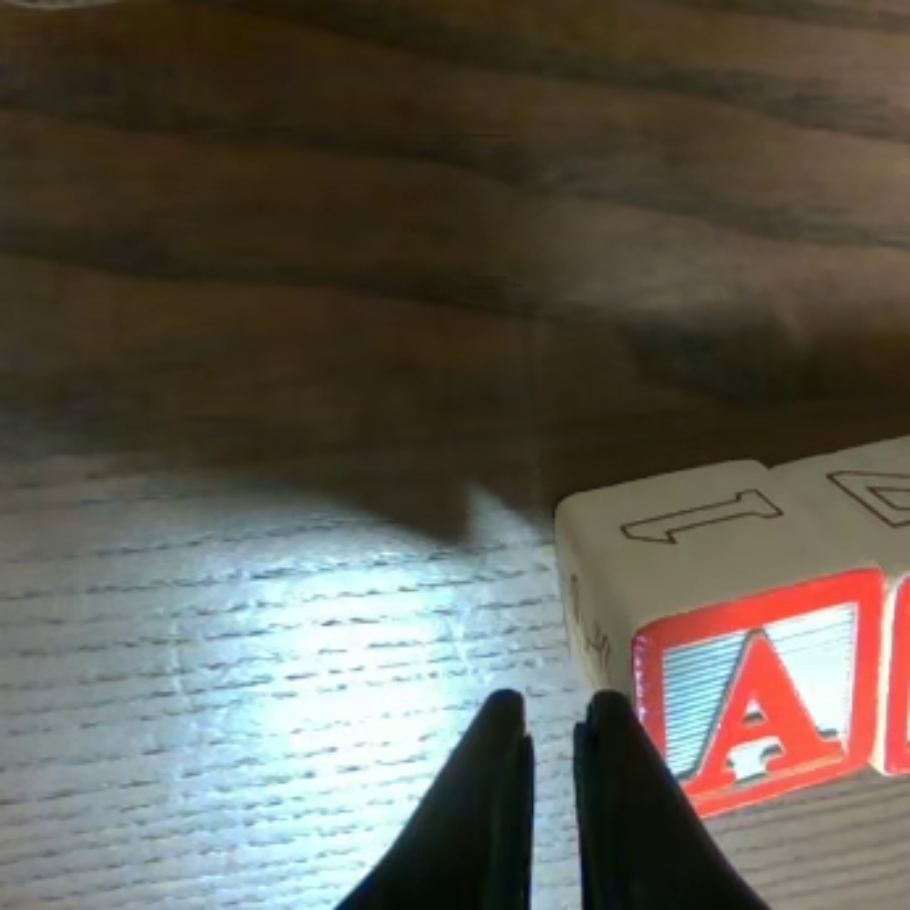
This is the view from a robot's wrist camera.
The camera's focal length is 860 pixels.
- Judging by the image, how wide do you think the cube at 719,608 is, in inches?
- Close to 1.4 in.
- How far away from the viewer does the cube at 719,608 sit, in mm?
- The camera is 89 mm from the cube at 719,608.
